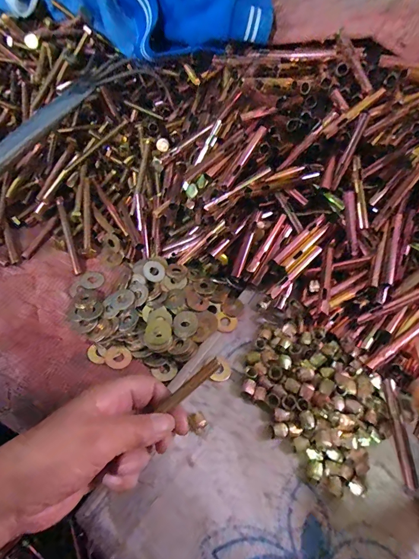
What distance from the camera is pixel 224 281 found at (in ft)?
1.224

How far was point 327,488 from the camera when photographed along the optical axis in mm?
263

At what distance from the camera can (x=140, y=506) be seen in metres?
0.256

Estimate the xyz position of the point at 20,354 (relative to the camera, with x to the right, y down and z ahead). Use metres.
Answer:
(-0.178, 0.071, 0.314)

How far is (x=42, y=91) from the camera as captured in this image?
1.476ft

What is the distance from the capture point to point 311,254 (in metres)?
0.371

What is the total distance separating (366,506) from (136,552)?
7.04 inches

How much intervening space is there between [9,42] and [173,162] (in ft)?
0.937

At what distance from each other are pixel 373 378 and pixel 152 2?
19.30 inches

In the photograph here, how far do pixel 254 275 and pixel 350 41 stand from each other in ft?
0.855

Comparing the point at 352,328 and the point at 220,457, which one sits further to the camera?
the point at 352,328

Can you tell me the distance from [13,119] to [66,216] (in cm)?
16.7

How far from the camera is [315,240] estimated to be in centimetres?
37.8

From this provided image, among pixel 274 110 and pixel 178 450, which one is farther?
pixel 274 110

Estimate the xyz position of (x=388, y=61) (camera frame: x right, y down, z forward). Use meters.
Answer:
(0.189, -0.230, 0.353)

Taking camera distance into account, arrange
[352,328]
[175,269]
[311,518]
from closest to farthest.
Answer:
[311,518] < [352,328] < [175,269]

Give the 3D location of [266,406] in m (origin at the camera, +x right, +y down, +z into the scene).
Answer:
(0.050, 0.112, 0.293)

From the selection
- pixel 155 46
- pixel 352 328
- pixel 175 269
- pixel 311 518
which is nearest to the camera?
pixel 311 518

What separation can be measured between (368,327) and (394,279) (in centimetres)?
5.8

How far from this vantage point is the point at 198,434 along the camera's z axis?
27.8 cm

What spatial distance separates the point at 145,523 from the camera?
252 millimetres

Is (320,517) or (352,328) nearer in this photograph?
(320,517)

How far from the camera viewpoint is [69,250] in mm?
388
